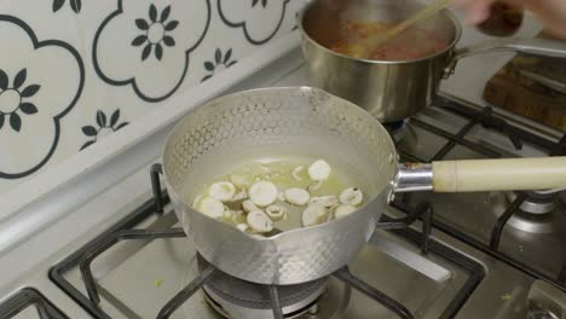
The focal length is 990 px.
the gas burner at (529, 210) camera range ... 96 cm
Euclidean distance the tomato sauce in pot at (393, 46) to the gas burner at (529, 210) ... 24 cm
the tomato sauce in pot at (393, 46) camera distance ... 108 cm
